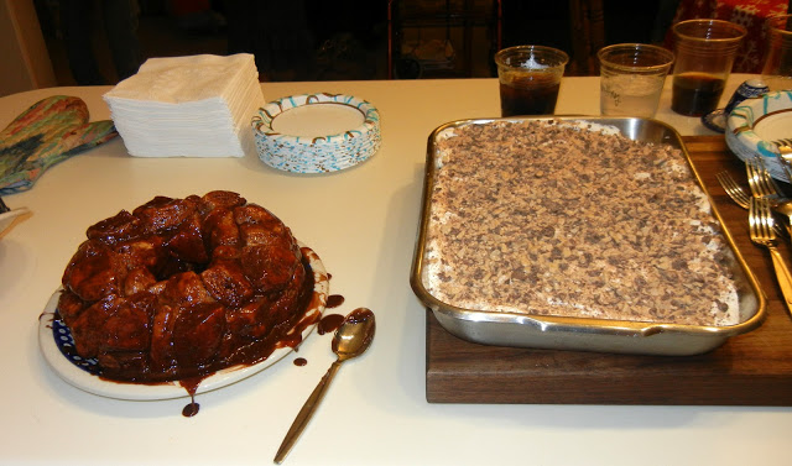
**Question:** Which has the lower depth value, the metal baking pan at 588,326 or the glass of dark soda at 703,63? Reply in plain English.
**Answer:** Of the glass of dark soda at 703,63 and the metal baking pan at 588,326, the one nearer the lens is the metal baking pan.

**Question:** how far the glass of dark soda at 703,63 from the white ceramic dish at 170,389
Reply in plain English.
**Answer:** Measured point to point, the glass of dark soda at 703,63 and the white ceramic dish at 170,389 are 701 mm apart.

**Question:** longest dimension the glass of dark soda at 703,63
Reply in plain English.
**Answer:** Tip to tip, the glass of dark soda at 703,63 measures about 116 mm.

**Question:** Pick the nearer of the white ceramic dish at 170,389 and the gold fork at 746,199. Reply in plain English.
**Answer:** For the white ceramic dish at 170,389 versus the gold fork at 746,199, closer to the camera is the white ceramic dish.

